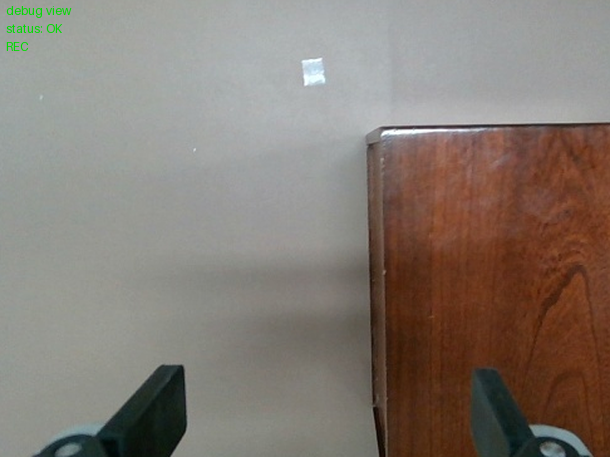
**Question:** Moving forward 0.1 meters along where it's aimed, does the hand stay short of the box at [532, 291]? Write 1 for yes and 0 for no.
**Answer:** 1

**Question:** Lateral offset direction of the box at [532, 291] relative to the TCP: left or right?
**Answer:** right

